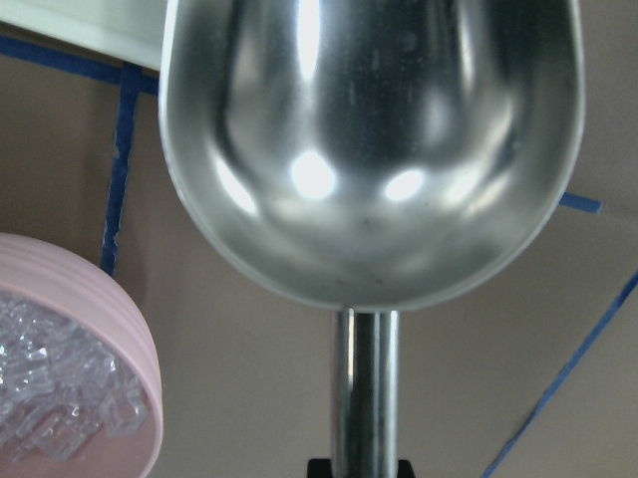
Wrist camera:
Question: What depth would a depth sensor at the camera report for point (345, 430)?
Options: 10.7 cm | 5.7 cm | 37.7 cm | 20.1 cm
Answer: 10.7 cm

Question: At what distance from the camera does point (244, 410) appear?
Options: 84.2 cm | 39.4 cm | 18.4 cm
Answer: 39.4 cm

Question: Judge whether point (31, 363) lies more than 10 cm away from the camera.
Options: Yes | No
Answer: Yes

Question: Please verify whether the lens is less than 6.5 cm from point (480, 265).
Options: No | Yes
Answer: No

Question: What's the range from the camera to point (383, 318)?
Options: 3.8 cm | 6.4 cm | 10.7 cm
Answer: 10.7 cm

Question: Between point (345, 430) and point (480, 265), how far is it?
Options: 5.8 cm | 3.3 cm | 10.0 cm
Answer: 5.8 cm

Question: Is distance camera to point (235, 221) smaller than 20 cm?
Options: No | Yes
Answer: Yes

